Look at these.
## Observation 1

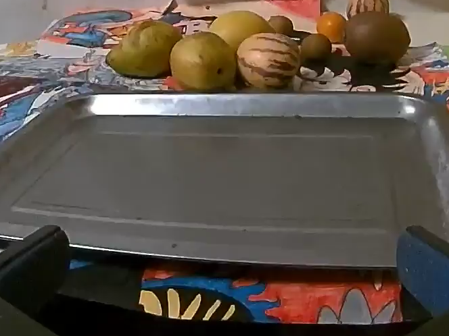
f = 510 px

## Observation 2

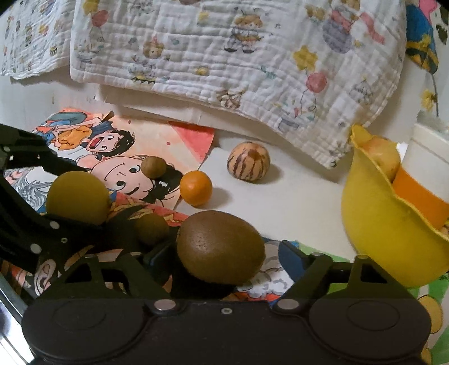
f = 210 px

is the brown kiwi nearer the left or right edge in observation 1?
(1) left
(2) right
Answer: 2
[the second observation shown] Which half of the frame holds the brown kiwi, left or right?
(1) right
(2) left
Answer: 2
